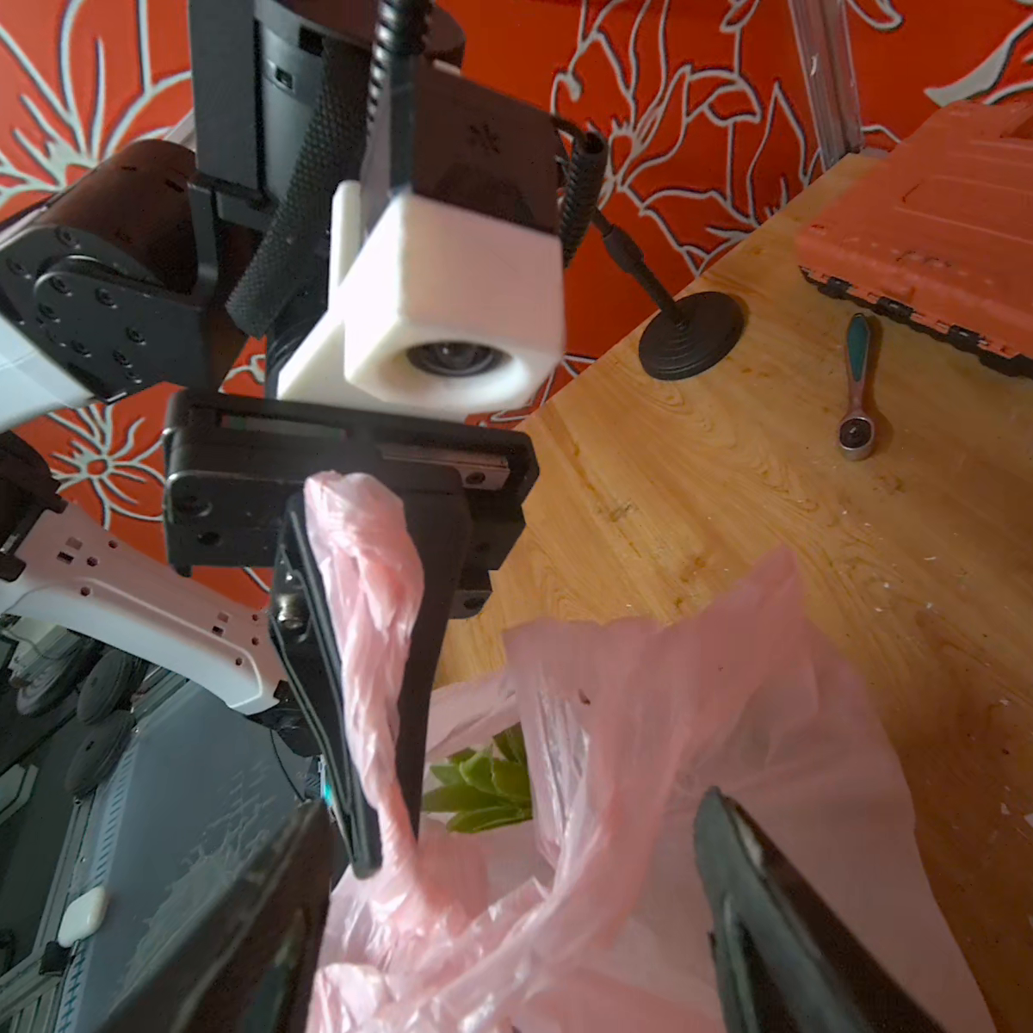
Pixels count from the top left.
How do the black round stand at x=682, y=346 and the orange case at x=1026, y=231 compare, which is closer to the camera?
Should be the orange case.
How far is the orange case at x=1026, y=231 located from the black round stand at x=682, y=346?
Roughly 28.7 centimeters in a straight line.
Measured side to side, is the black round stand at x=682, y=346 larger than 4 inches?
no
